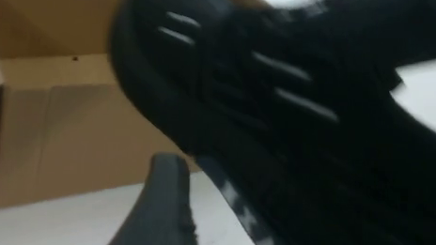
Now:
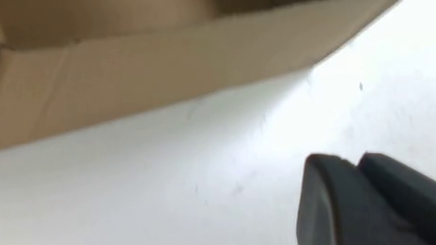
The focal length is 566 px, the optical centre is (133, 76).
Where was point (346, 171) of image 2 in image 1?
on the gripper
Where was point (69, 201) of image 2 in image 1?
[63, 243]
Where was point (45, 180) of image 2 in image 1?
[45, 228]
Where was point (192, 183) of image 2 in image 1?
hidden
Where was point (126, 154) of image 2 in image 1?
[112, 213]
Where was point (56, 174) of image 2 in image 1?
[54, 224]
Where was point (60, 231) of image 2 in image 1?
out of view
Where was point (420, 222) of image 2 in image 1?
on the gripper
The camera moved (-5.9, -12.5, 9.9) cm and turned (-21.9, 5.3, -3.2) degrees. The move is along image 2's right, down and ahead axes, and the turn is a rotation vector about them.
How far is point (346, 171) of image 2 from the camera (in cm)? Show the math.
In image 1: it moves with the camera, so can't triangulate
Depth ≈ 10.2 cm
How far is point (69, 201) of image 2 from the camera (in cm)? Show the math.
In image 1: (63, 243)
Lens distortion: small
With the camera's turn undone = (63, 243) rotated by (21.9, -5.3, 3.2) degrees = (9, 17)
Shift in y = 17 - 201 = -184 px
Pixels from centre = 17 - 76 = -59 px
Depth = (focal length × move down - pixels from centre × move ahead) / shift = (566 × (-12.5) - (-59) × 9.9) / (-184) = (-7075 - (-584.1)) / (-184) = -6490.9 / (-184) = 35.3 cm
